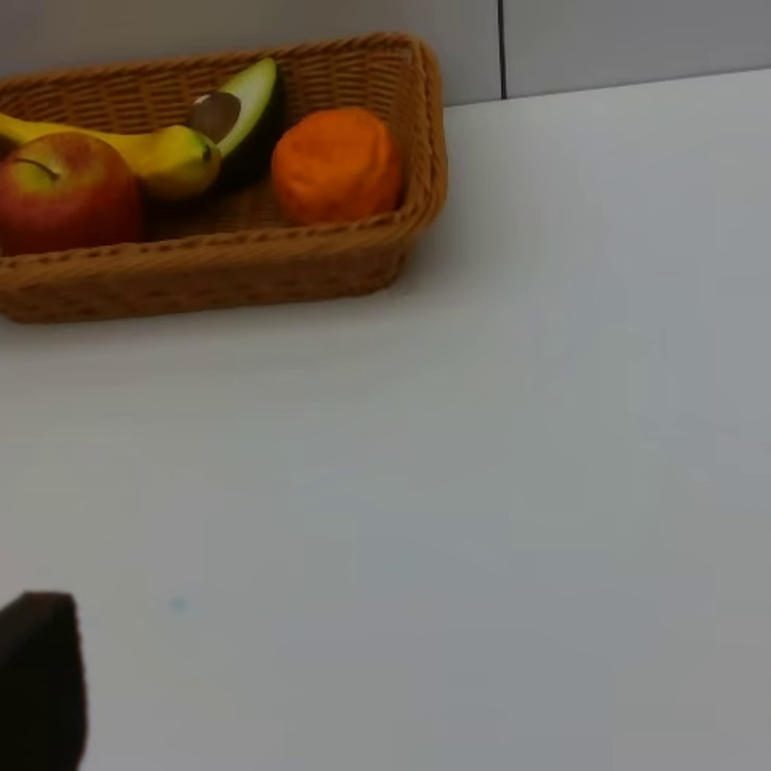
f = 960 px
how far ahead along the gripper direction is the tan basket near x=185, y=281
0.397 m
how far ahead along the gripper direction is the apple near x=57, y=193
0.403 m
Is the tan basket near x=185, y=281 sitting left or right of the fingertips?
left
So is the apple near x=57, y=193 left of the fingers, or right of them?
left
